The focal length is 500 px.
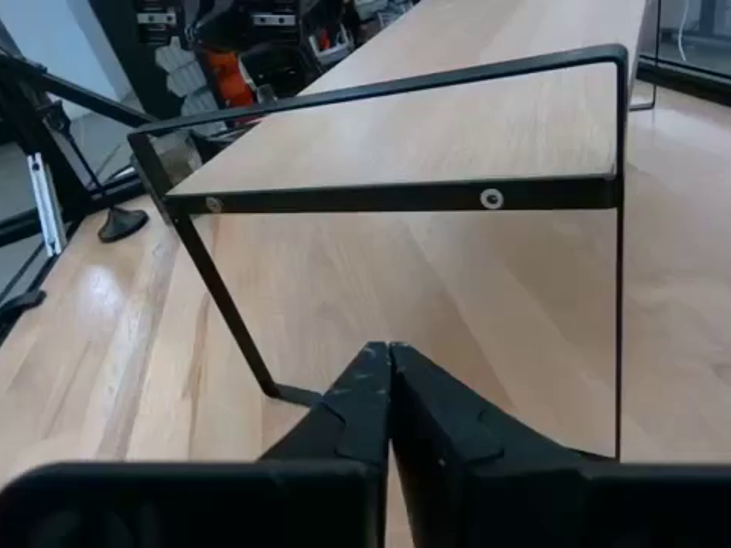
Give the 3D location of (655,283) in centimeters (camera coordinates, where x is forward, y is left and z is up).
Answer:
(31.4, -17.9, -0.6)

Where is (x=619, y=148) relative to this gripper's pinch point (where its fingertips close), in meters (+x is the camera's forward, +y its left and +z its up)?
(0.046, -0.073, 0.058)

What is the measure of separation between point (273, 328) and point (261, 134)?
161 mm

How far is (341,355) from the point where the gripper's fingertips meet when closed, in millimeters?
235

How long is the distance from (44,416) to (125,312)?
0.12m

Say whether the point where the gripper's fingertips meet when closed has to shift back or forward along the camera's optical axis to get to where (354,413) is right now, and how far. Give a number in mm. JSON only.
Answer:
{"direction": "back", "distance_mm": 38}

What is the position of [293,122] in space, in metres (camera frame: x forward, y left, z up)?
(0.289, 0.043, 0.089)

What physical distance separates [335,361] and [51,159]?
0.62 metres

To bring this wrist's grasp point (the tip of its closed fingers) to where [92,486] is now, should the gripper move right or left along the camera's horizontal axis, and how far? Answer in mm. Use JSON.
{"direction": "left", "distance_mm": 23}

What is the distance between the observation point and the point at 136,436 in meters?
0.33

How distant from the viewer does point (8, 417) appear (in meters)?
0.38

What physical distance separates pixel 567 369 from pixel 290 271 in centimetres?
25.7

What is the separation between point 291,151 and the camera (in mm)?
243

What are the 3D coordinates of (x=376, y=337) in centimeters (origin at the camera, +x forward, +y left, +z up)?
(34.6, -0.7, -4.4)

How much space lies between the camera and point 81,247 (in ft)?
2.16

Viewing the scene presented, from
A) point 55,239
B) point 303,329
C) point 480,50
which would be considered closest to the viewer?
point 480,50

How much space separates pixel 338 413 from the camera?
71mm

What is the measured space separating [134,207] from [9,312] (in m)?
0.25

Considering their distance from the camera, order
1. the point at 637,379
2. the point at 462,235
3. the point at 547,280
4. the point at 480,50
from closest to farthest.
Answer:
the point at 637,379, the point at 480,50, the point at 547,280, the point at 462,235

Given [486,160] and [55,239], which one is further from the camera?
[55,239]

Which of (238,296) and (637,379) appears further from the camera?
(238,296)

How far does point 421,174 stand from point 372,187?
0.02 metres

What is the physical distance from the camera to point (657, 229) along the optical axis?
356 millimetres

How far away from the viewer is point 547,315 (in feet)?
1.04

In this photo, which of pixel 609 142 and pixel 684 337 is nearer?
pixel 609 142

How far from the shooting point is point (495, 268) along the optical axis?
1.219ft

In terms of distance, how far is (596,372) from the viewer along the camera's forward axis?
27.3 cm
